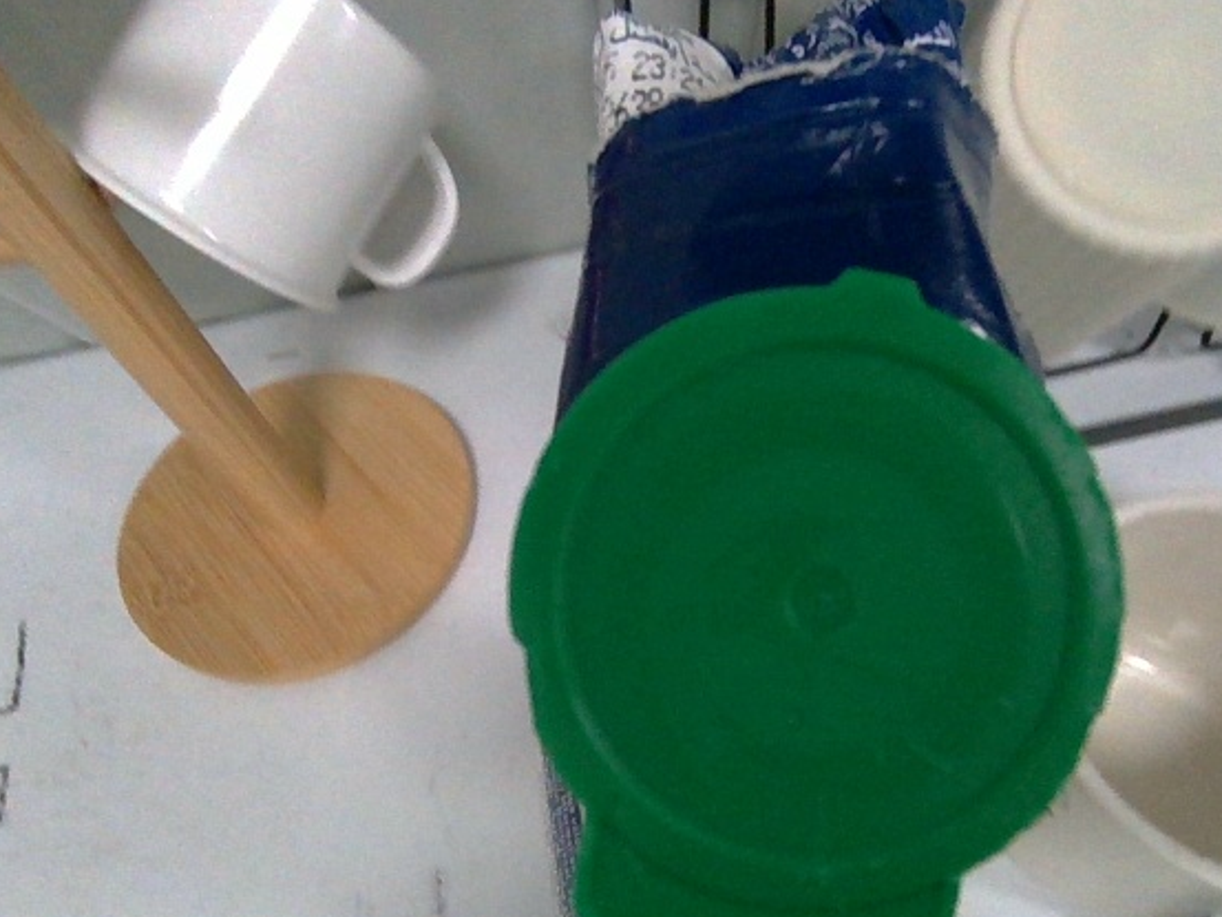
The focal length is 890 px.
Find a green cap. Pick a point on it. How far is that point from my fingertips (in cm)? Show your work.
Where the fingertips would meet: at (740, 726), depth ≈ 10.2 cm
Green cap: at (818, 604), depth ≈ 5.6 cm
Ahead = object depth - fingertip depth = 5.6 - 10.2 = -4.6 cm
Right of the fingertips ≈ 0.1 cm
Down from the fingertips ≈ -1.7 cm
Distance = sqrt(ahead^2 + right^2 + down^2) = sqrt((-4.6)^2 + 0.1^2 + (-1.7)^2) = 4.9 cm
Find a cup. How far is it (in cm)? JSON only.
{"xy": [257, 122], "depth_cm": 19.8}
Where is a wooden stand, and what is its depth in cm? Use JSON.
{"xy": [301, 524], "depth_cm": 30.5}
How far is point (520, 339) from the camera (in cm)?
36.4
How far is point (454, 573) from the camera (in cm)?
30.9
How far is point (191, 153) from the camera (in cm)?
19.6
